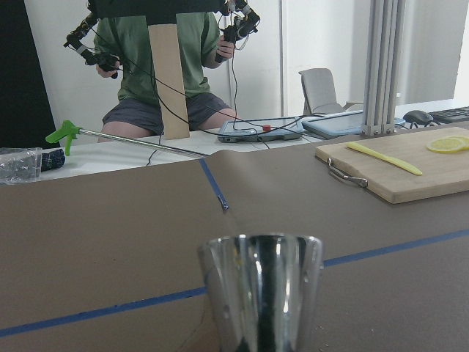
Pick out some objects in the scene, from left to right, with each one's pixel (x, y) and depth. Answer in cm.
- clear plastic bag: [17, 165], 87.4 cm
- green grabber tool: [68, 129], 113.0 cm
- gray office chair: [318, 86], 223.2 cm
- yellow knife: [401, 163], 53.3 cm
- black computer mouse: [418, 116], 125.3 cm
- wooden cutting board: [442, 174], 49.3 cm
- lemon slice: [445, 144], 59.5 cm
- black keyboard: [457, 114], 126.2 cm

